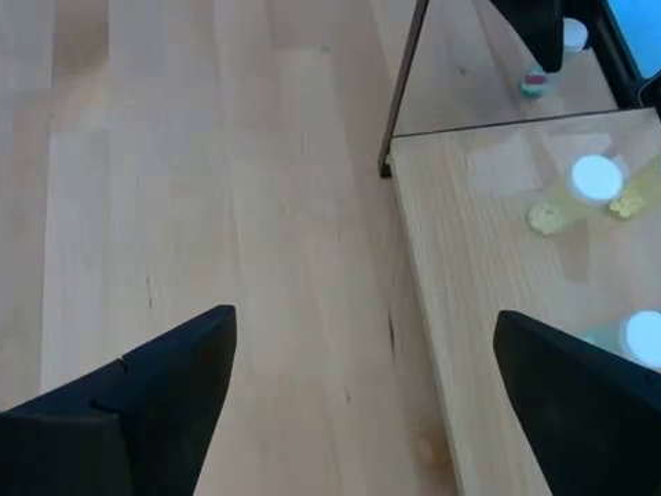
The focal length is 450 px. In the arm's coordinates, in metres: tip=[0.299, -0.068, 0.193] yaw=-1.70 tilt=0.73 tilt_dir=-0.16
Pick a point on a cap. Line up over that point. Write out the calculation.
Cap: at (650, 338)
Where the gripper would land: (335, 393)
Error right in the picture ~ 0.143 m
Error up in the picture ~ 0.015 m
Picture right, in the arm's axes = (cos(yaw), sin(yaw)) = (cos(-1.70), sin(-1.70)) = (-0.129, -0.992)
Picture up, in the arm's axes = (-sin(yaw), cos(yaw)) = (0.992, -0.129)
Move = error right * picture right + error up * picture up = 0.143 * (-0.129, -0.992) + 0.015 * (0.992, -0.129) = (-0.004, -0.144) m
New position = tip + move = (0.299, -0.068) + (-0.004, -0.144) = (0.295, -0.212) m
Length of the move = sqrt((-0.004)**2 + (-0.144)**2) = 0.144 m
Lined up before the move (within 0.02 m)? 0.144 >= 0.02, so no
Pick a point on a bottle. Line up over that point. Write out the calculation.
Bottle: at (587, 188)
Where the gripper would land: (335, 393)
Error right in the picture ~ 0.127 m
Error up in the picture ~ 0.092 m
Picture right, in the arm's axes = (cos(yaw), sin(yaw)) = (cos(-1.70), sin(-1.70)) = (-0.129, -0.992)
Picture up, in the arm's axes = (-sin(yaw), cos(yaw)) = (0.992, -0.129)
Move = error right * picture right + error up * picture up = 0.127 * (-0.129, -0.992) + 0.092 * (0.992, -0.129) = (0.075, -0.138) m
New position = tip + move = (0.299, -0.068) + (0.075, -0.138) = (0.374, -0.206) m
Length of the move = sqrt(0.075**2 + (-0.138)**2) = 0.157 m
Lined up before the move (within 0.02 m)? 0.157 >= 0.02, so no
